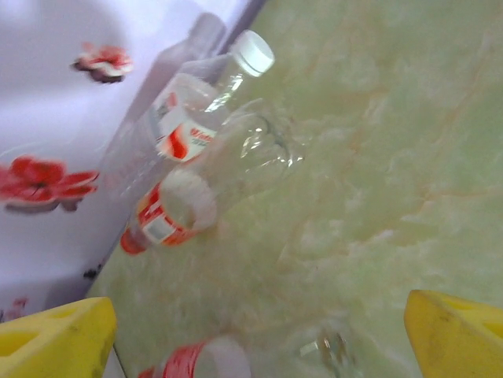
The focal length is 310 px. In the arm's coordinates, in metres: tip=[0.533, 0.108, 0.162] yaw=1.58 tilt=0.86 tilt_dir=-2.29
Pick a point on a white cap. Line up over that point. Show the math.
White cap: pixel (252, 53)
Spot straight below the gripper: (401, 258)
Offset right in the picture ≈ -0.080 m
Offset up in the picture ≈ 0.152 m
Picture right, in the arm's axes = (cos(yaw), sin(yaw)) = (cos(1.58), sin(1.58)) = (-0.009, 1.000)
Picture up, in the arm's axes = (-sin(yaw), cos(yaw)) = (-1.000, -0.009)
Move = offset right · picture right + offset up · picture up = -0.080 · (-0.009, 1.000) + 0.152 · (-1.000, -0.009) = (-0.151, -0.081) m
Target = tip + move = (0.533, 0.108) + (-0.151, -0.081) = (0.382, 0.027) m
Length of the move = √((-0.151)² + (-0.081)²) = 0.171 m
Lined up to begin with (within 0.02 m)? 0.171 ≥ 0.02, so no
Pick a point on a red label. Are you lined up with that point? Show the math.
Red label: pixel (181, 365)
Spot straight below the gripper: (401, 258)
Offset right in the picture ≈ -0.159 m
Offset up in the picture ≈ -0.091 m
Picture right, in the arm's axes = (cos(yaw), sin(yaw)) = (cos(1.58), sin(1.58)) = (-0.009, 1.000)
Picture up, in the arm's axes = (-sin(yaw), cos(yaw)) = (-1.000, -0.009)
Move = offset right · picture right + offset up · picture up = -0.159 · (-0.009, 1.000) + (-0.091) · (-1.000, -0.009) = (0.092, -0.158) m
Target = tip + move = (0.533, 0.108) + (0.092, -0.158) = (0.625, -0.050) m
Length of the move = √(0.092² + (-0.158)²) = 0.183 m
Lined up (within 0.02 m)? 0.183 ≥ 0.02, so no
